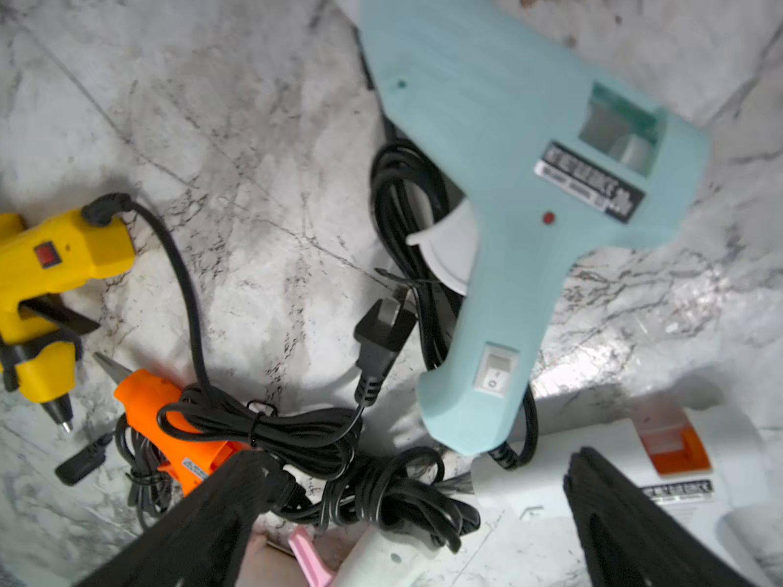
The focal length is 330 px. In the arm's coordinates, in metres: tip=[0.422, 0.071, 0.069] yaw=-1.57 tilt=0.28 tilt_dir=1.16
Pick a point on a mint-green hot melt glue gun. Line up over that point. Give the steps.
Mint-green hot melt glue gun: at (575, 164)
Spot straight below the gripper: (429, 431)
Gap right in the image ≈ 0.034 m
Gap up in the image ≈ 0.079 m
Image right, in the arm's axes = (cos(yaw), sin(yaw)) = (cos(-1.57), sin(-1.57)) = (0.001, -1.000)
Image up, in the arm's axes = (-sin(yaw), cos(yaw)) = (1.000, 0.001)
Move = gap right × image right + gap up × image up = 0.034 × (0.001, -1.000) + 0.079 × (1.000, 0.001) = (0.079, -0.034) m
Target = tip + move = (0.422, 0.071) + (0.079, -0.034) = (0.501, 0.037) m
Length of the move = √(0.079² + (-0.034)²) = 0.086 m
Lined up before the move (within 0.02 m)? 0.086 ≥ 0.02, so no
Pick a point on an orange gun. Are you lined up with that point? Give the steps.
Orange gun: at (144, 392)
Spot straight below the gripper: (429, 431)
Gap right in the image ≈ -0.176 m
Gap up in the image ≈ -0.041 m (as if seen from straight overhead; perspective puts the point's pixel above the landing spot)
Image right, in the arm's axes = (cos(yaw), sin(yaw)) = (cos(-1.57), sin(-1.57)) = (0.001, -1.000)
Image up, in the arm's axes = (-sin(yaw), cos(yaw)) = (1.000, 0.001)
Move = gap right × image right + gap up × image up = -0.176 × (0.001, -1.000) + (-0.041) × (1.000, 0.001) = (-0.041, 0.176) m
Target = tip + move = (0.422, 0.071) + (-0.041, 0.176) = (0.381, 0.247) m
Length of the move = √((-0.041)² + 0.176²) = 0.181 m
Lined up (within 0.02 m)? 0.181 ≥ 0.02, so no
